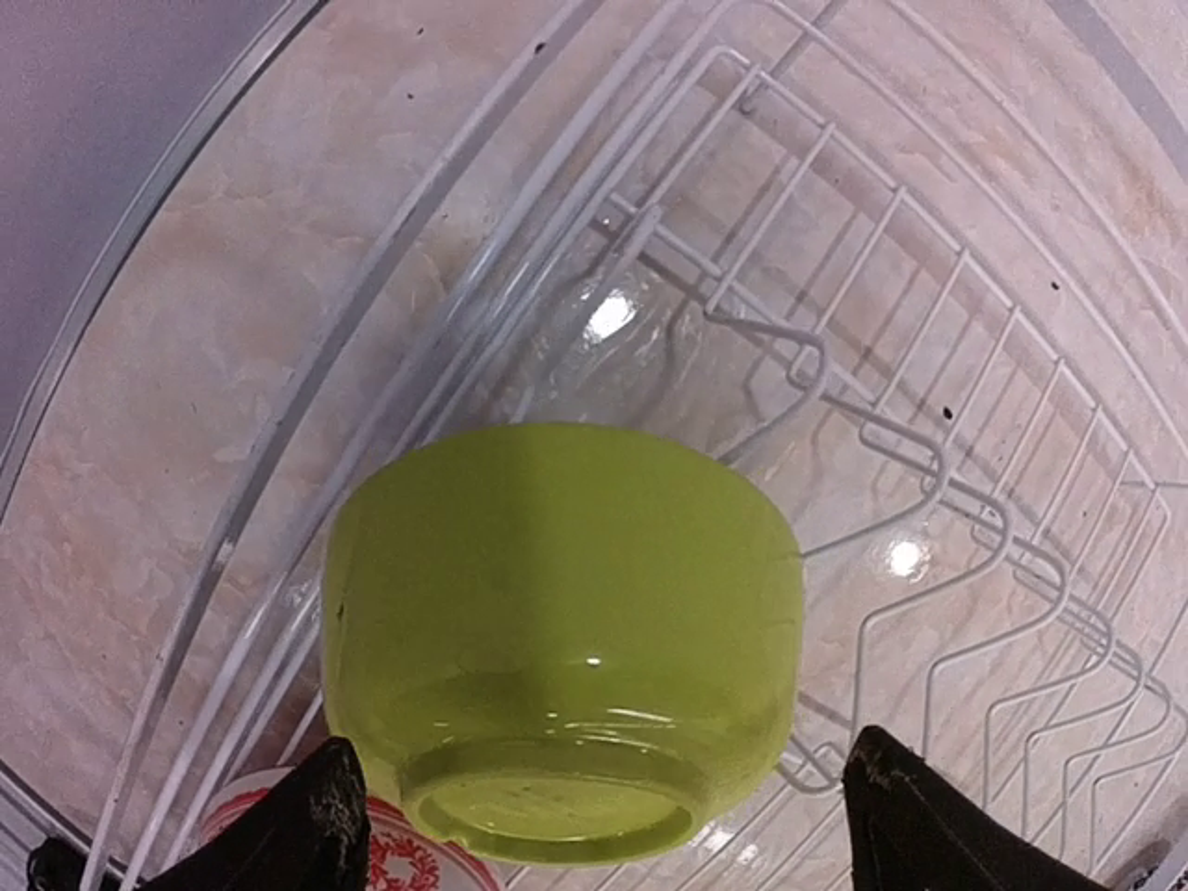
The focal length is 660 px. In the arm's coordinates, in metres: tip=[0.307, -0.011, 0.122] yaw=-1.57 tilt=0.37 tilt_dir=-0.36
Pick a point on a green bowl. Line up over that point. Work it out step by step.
Green bowl: pixel (563, 604)
Spot straight below the gripper: (599, 755)
Error right in the image ≈ -0.005 m
Error up in the image ≈ 0.026 m
Image right, in the arm's axes = (cos(yaw), sin(yaw)) = (cos(-1.57), sin(-1.57)) = (0.001, -1.000)
Image up, in the arm's axes = (-sin(yaw), cos(yaw)) = (1.000, 0.001)
Move = error right * image right + error up * image up = -0.005 * (0.001, -1.000) + 0.026 * (1.000, 0.001) = (0.026, 0.005) m
Target = tip + move = (0.307, -0.011) + (0.026, 0.005) = (0.333, -0.006) m
Distance to move = sqrt(0.026^2 + 0.005^2) = 0.026 m
Lined up already (within 0.02 m)? 0.026 >= 0.02, so no
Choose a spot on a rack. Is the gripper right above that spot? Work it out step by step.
Rack: pixel (1066, 713)
Spot straight below the gripper: (599, 755)
Error right in the image ≈ 0.246 m
Error up in the image ≈ -0.102 m, ignoring height (the point only appears above the landing spot because of the viewpoint)
Image right, in the arm's axes = (cos(yaw), sin(yaw)) = (cos(-1.57), sin(-1.57)) = (0.001, -1.000)
Image up, in the arm's axes = (-sin(yaw), cos(yaw)) = (1.000, 0.001)
Move = error right * image right + error up * image up = 0.246 * (0.001, -1.000) + (-0.102) * (1.000, 0.001) = (-0.102, -0.246) m
Target = tip + move = (0.307, -0.011) + (-0.102, -0.246) = (0.205, -0.257) m
Distance to move = sqrt((-0.102)^2 + (-0.246)^2) = 0.266 m
Lined up (within 0.02 m)? 0.266 >= 0.02, so no
